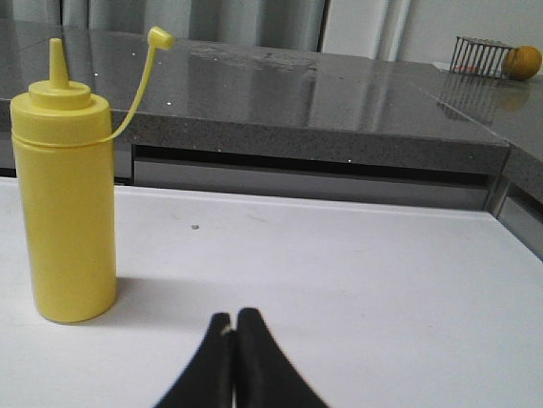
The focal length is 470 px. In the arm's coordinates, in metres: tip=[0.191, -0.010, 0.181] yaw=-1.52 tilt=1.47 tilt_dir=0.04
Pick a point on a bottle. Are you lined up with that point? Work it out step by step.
Bottle: pixel (63, 137)
Where the gripper would land, going straight down: below the image
Gap right in the image ≈ -0.109 m
Gap up in the image ≈ 0.192 m
Image right, in the arm's axes = (cos(yaw), sin(yaw)) = (cos(-1.52), sin(-1.52)) = (0.051, -0.999)
Image up, in the arm's axes = (-sin(yaw), cos(yaw)) = (0.999, 0.051)
Move = gap right × image right + gap up × image up = -0.109 × (0.051, -0.999) + 0.192 × (0.999, 0.051) = (0.186, 0.119) m
New position = tip + move = (0.191, -0.010) + (0.186, 0.119) = (0.377, 0.109) m
Length of the move = √(0.186² + 0.119²) = 0.221 m
Lined up (within 0.02 m)? 0.221 ≥ 0.02, so no
